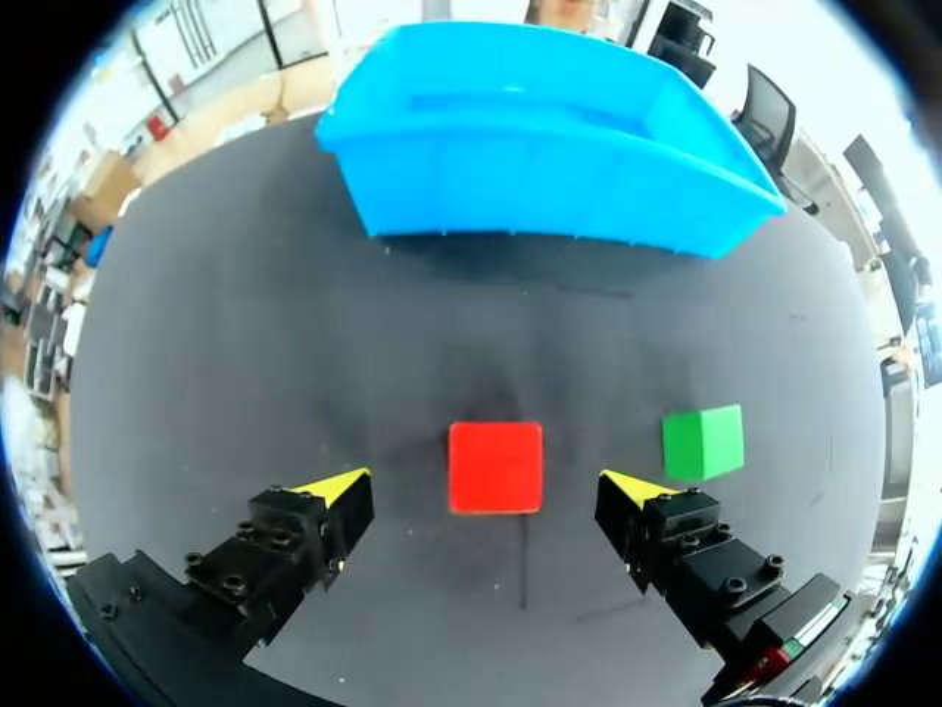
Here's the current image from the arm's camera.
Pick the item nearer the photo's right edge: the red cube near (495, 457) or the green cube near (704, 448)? The green cube.
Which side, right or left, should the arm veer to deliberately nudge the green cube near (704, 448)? Right.
